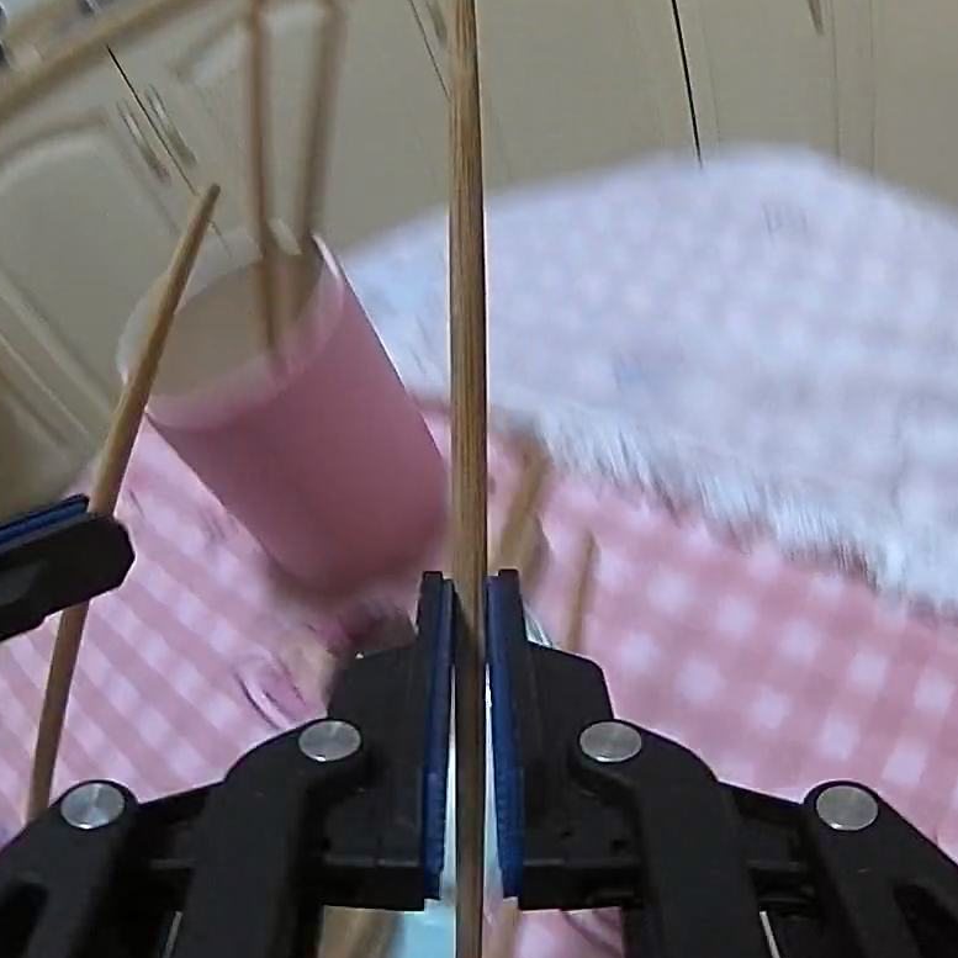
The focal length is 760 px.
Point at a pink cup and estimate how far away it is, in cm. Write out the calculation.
Pixel: (310, 442)
Opposite edges: (191, 469), (388, 359)
Apparent size = √((388 − 191)² + (469 − 359)²) = 226 px
True size ≈ 7.4 cm
Depth = focal length × true size / apparent size = 760 × 7.4 / 226 = 24.9 cm
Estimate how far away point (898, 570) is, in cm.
21.7
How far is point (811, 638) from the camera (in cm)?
21.9
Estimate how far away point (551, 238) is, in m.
0.38
